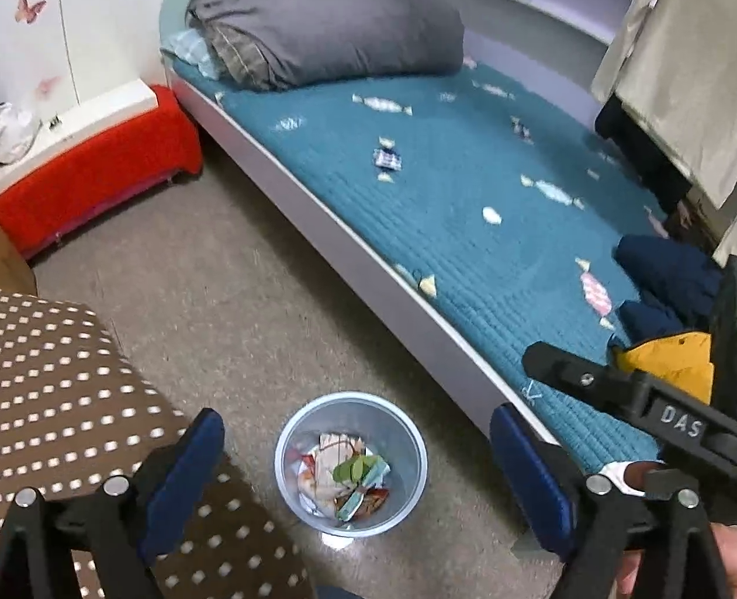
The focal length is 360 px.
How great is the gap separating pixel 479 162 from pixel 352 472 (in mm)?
746

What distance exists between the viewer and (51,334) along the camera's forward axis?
132mm

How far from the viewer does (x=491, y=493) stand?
2.497 ft

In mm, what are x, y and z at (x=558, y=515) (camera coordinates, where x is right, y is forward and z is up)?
(44, 63, -48)

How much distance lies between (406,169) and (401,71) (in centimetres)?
58.8

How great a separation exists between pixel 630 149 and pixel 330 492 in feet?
4.242

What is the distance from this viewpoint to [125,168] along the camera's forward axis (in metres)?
0.955

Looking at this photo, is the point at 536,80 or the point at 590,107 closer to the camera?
the point at 590,107

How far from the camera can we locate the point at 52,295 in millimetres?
855

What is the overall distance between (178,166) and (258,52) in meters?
0.577

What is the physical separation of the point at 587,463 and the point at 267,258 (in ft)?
3.192

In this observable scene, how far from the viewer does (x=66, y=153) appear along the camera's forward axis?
758 millimetres

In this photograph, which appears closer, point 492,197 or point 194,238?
point 492,197

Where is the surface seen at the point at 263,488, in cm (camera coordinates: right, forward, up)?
(-23.3, 70.1, -42.2)

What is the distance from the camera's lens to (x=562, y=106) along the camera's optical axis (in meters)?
1.161

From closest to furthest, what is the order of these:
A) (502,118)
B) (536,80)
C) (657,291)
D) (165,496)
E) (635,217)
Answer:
(165,496) < (657,291) < (635,217) < (502,118) < (536,80)

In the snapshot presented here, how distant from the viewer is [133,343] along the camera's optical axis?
0.836m

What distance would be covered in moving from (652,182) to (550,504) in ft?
4.305

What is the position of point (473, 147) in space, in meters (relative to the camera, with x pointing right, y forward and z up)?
(0.262, 0.816, 0.379)

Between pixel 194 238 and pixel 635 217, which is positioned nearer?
pixel 635 217

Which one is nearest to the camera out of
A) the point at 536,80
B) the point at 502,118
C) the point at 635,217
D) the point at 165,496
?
the point at 165,496

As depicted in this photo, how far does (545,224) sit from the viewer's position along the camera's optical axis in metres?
0.677

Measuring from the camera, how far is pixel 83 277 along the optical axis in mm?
915
